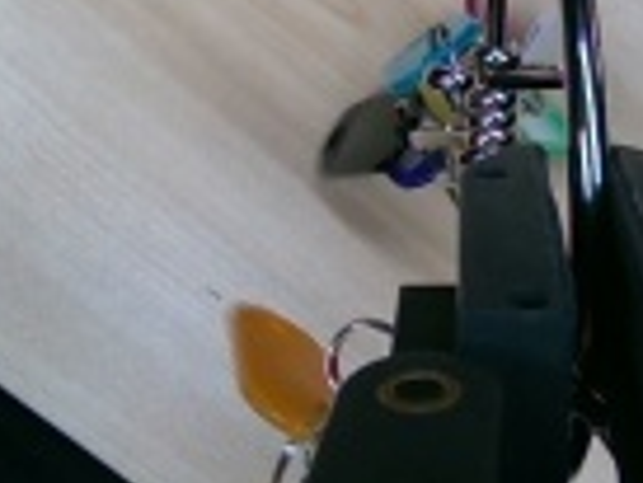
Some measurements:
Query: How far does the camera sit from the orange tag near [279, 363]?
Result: 278 millimeters.
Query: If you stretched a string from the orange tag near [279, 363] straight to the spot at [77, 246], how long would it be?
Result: 60 millimeters.
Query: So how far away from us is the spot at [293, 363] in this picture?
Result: 278 millimeters.
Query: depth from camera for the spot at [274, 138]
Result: 272 millimeters.
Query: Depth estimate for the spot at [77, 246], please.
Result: 278 millimeters.
